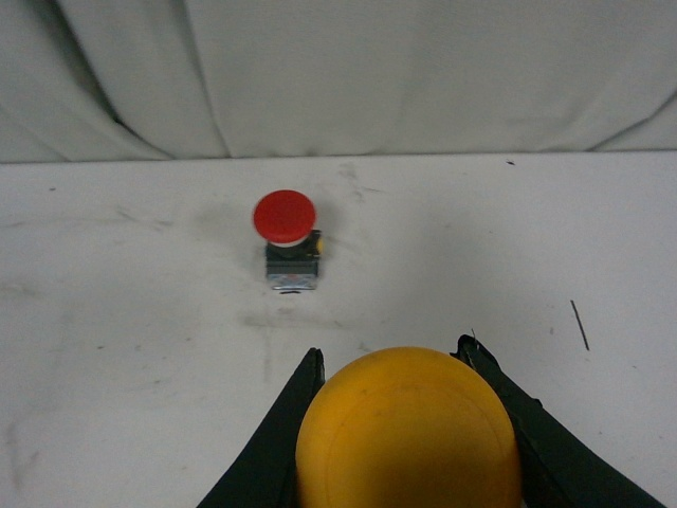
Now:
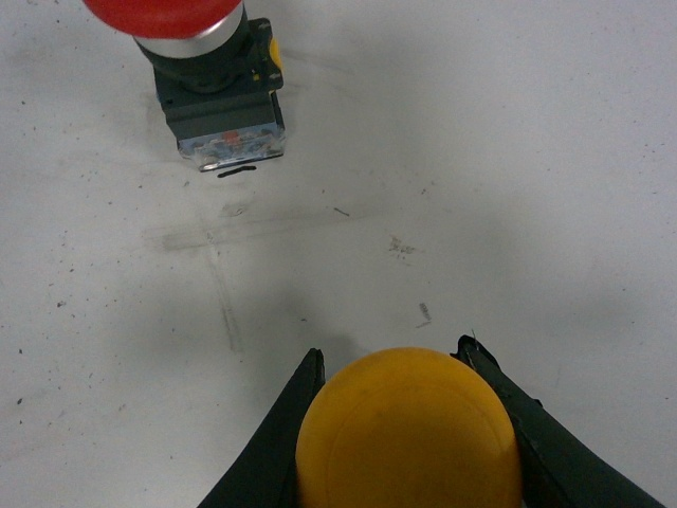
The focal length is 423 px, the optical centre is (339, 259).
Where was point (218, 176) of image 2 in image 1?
[280, 293]
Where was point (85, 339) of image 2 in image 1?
[195, 359]
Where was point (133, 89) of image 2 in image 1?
[250, 242]
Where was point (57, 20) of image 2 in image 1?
[223, 204]
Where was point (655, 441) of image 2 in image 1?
hidden
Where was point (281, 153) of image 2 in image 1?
[314, 288]
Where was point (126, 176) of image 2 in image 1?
[236, 283]
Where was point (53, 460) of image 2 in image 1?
[164, 415]
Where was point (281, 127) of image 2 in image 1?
[316, 276]
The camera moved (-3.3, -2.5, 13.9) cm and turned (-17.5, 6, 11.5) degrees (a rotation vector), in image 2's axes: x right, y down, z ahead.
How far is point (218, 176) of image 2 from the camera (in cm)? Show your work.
In image 1: (280, 293)
Lens distortion: small
With the camera's turn undone = (280, 293) rotated by (17.5, -6, -11.5) degrees = (227, 179)
Disparity in x = 227 - 218 = 9 px, too small to triangulate
Depth: about 15.7 cm
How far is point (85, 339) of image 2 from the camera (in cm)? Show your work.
In image 1: (195, 359)
Lens distortion: small
With the camera's turn undone = (195, 359) rotated by (17.5, -6, -11.5) degrees = (160, 261)
Disparity in y = 261 - 339 = -78 px
Pixels from centre = 261 - 259 = 2 px
Depth = (focal length * move down - pixels from centre * move ahead) / disparity = (423 * (-2.5) - 2 * 13.9) / (-78) = (-1057.5 - 27.8) / (-78) = -1085.3 / (-78) = 13.9 cm
